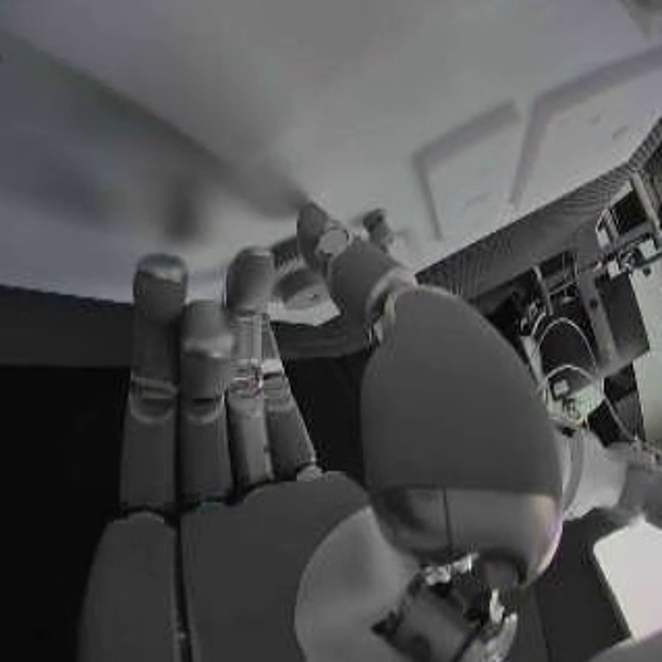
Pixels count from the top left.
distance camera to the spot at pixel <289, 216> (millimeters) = 127
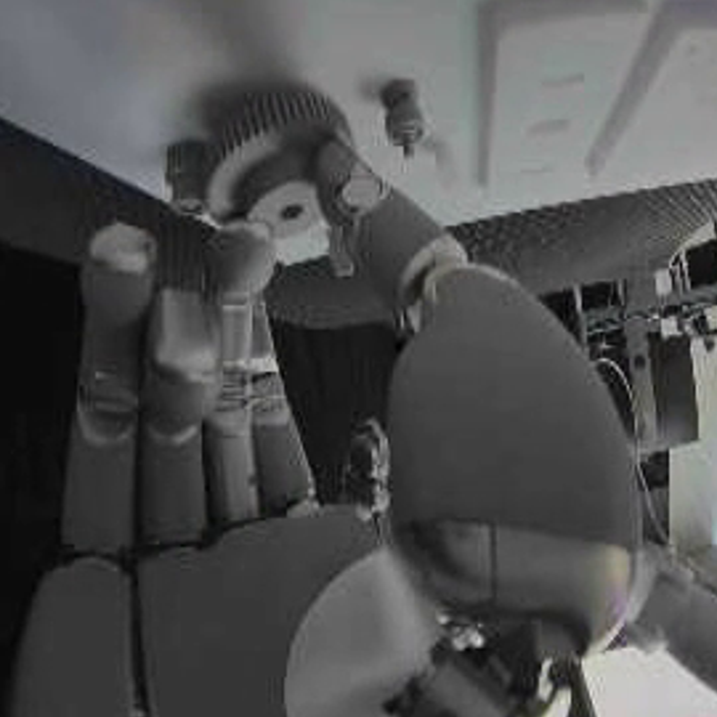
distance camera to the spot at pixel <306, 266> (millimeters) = 316
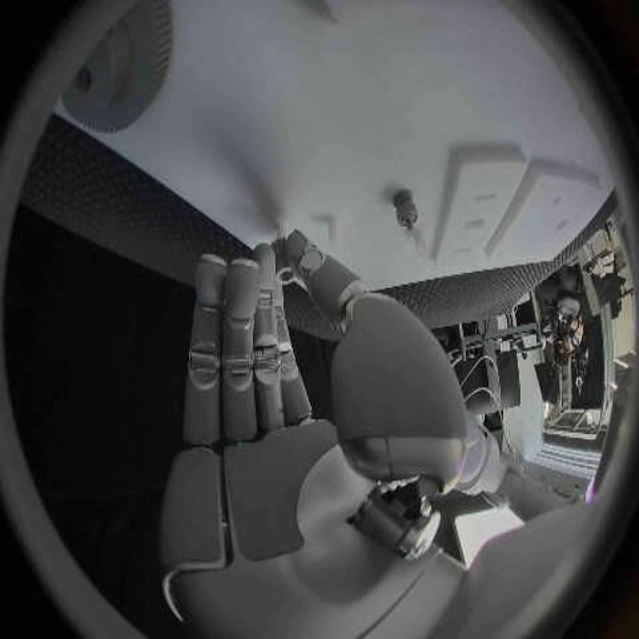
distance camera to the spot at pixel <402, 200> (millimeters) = 98
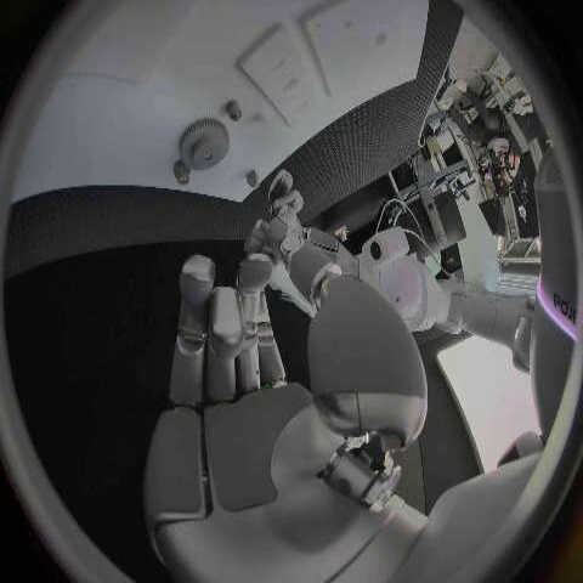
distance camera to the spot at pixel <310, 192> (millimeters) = 438
